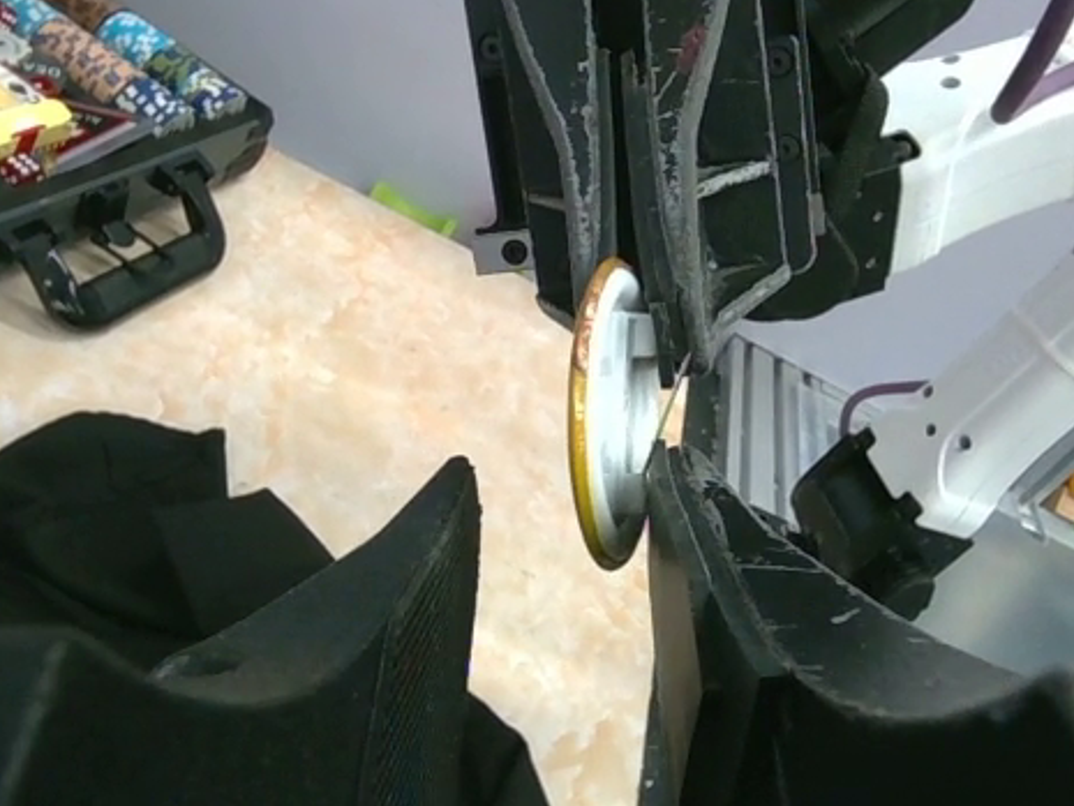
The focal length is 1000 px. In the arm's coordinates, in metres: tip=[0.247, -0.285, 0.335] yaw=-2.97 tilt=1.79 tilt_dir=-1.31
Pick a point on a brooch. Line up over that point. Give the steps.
Brooch: pixel (608, 414)
Spot straight below the gripper: (573, 473)
Error right in the image ≈ -0.002 m
Error up in the image ≈ -0.008 m (measured parallel to the ground, though from here the point appears above the landing spot)
Image right, in the arm's axes = (cos(yaw), sin(yaw)) = (cos(-2.97), sin(-2.97)) = (-0.985, -0.171)
Image up, in the arm's axes = (-sin(yaw), cos(yaw)) = (0.171, -0.985)
Move = error right × image right + error up × image up = -0.002 × (-0.985, -0.171) + (-0.008) × (0.171, -0.985) = (0.001, 0.008) m
New position = tip + move = (0.247, -0.285) + (0.001, 0.008) = (0.248, -0.277) m
Length of the move = √(0.001² + 0.008²) = 0.008 m
Lined up before moving (within 0.02 m)? 0.008 < 0.02, so yes
